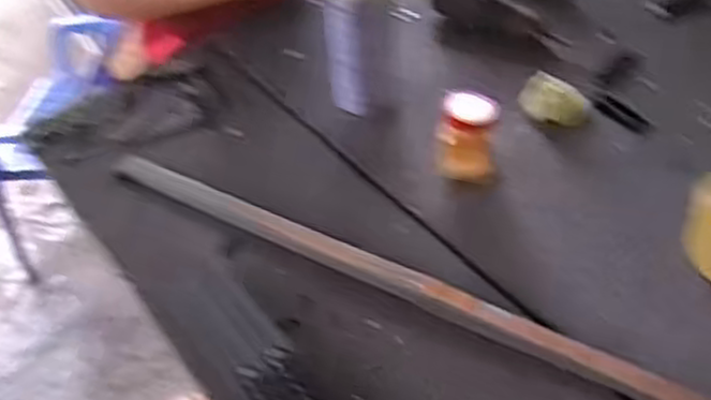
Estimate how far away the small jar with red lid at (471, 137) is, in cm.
82.7
